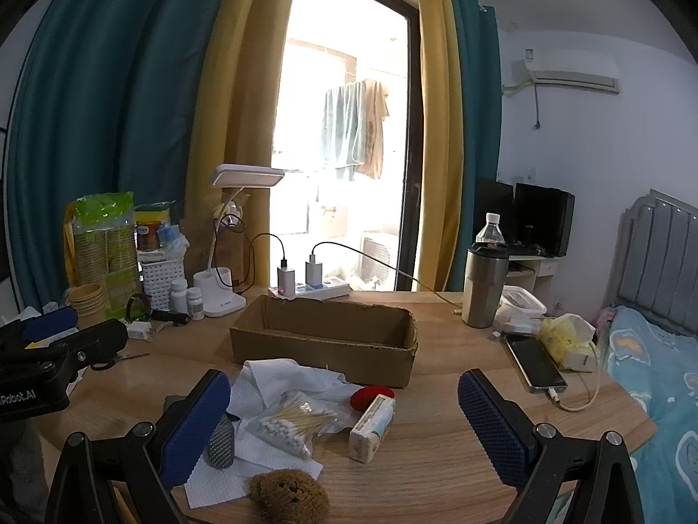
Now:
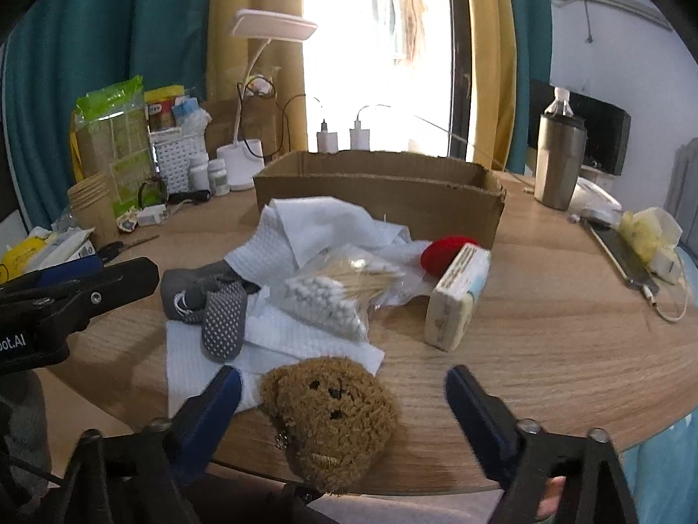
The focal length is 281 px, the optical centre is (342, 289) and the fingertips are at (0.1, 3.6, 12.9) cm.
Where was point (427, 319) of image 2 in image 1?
[349, 445]
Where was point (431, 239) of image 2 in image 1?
[359, 383]
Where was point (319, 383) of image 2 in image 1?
[284, 484]
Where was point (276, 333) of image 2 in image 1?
[254, 452]
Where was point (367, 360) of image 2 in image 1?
[312, 470]
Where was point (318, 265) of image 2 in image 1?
[279, 408]
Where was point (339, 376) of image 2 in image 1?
[295, 480]
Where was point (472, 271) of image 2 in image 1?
[378, 417]
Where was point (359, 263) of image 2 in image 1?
[306, 409]
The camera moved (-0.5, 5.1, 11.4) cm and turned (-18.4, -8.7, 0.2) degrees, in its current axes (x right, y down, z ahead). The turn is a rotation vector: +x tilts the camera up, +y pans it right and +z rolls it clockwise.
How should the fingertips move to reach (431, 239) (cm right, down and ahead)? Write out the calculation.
In image 1: (359, 383)
Lens distortion: too large to triangulate
Depth by eye ≈ 26.5 cm
Right of the camera ≈ 8.8 cm
Down from the camera ≈ -5.0 cm
Offset = (right, down, depth) - fingertips = (8.8, -5.0, 26.5) - (0.1, 3.6, 12.9) = (8.7, -8.6, 13.6) cm
Between the fingers? no
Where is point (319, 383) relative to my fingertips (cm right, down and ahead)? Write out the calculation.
In image 1: (284, 484)
Lens distortion: too large to triangulate
Depth by eye ≈ 13.0 cm
Right of the camera ≈ -1.1 cm
Down from the camera ≈ 4.5 cm
Offset = (right, down, depth) - fingertips = (-1.1, 4.5, 13.0) - (0.1, 3.6, 12.9) = (-1.2, 0.9, 0.1) cm
Between the fingers? yes
